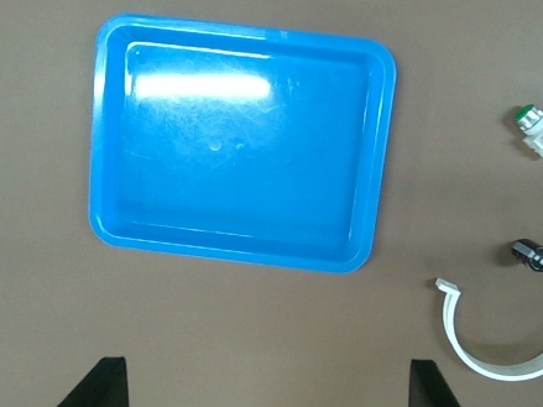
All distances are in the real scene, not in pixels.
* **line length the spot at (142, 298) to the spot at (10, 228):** 18.6 cm.
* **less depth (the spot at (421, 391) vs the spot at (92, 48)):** The spot at (421, 391).
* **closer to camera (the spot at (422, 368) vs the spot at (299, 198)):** The spot at (422, 368).
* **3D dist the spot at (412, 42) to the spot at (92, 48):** 36.9 cm.
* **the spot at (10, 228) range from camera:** 61.3 cm.
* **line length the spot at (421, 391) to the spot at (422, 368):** 0.9 cm.
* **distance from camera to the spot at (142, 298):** 61.2 cm.
